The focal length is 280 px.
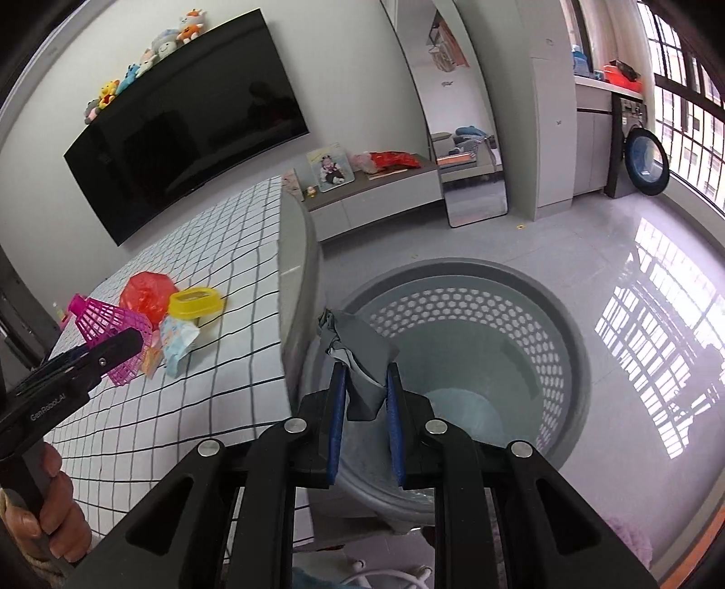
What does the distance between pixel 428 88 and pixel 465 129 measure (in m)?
0.31

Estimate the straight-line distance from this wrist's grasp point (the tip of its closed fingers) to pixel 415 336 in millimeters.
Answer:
252

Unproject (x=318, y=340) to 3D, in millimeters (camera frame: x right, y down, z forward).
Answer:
(-46, 32, 274)

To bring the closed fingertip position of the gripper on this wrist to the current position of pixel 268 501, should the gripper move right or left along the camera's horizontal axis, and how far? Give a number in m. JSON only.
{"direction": "left", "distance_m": 0.022}

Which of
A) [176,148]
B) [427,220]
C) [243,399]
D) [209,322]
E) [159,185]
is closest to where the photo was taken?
[243,399]

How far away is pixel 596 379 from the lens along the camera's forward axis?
2.390 ft

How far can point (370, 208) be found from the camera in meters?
1.38

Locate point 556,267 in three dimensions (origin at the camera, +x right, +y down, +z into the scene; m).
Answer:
(0.945, -0.207, 1.126)

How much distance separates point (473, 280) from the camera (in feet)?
0.98

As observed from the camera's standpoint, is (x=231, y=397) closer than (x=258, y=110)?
Yes

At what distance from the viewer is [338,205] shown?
4.382 feet

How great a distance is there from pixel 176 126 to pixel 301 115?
2.207ft

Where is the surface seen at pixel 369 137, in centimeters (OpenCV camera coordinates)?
(2.9, -94.9, 132.7)

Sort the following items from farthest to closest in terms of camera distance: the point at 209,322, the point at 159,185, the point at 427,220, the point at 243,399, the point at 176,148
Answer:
the point at 427,220
the point at 159,185
the point at 176,148
the point at 209,322
the point at 243,399

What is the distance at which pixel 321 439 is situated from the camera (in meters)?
0.07

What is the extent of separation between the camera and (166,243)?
631 millimetres

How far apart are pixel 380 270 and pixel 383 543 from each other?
1210 millimetres

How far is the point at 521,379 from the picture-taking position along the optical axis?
30.9 cm

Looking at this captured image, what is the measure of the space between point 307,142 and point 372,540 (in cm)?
175.5

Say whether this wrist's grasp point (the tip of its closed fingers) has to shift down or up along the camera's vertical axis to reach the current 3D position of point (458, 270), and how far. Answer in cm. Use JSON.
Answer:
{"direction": "up", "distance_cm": 8.0}

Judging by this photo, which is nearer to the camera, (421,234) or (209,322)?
(209,322)

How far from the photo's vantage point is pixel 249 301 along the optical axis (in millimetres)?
310

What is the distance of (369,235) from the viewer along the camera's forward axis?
5.449ft

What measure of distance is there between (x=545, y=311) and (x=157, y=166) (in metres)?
1.73

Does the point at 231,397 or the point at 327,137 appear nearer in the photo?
the point at 231,397

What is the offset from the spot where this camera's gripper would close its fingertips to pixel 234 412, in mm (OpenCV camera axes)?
(-113, 53, 81)

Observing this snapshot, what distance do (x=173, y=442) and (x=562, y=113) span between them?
1.85 m
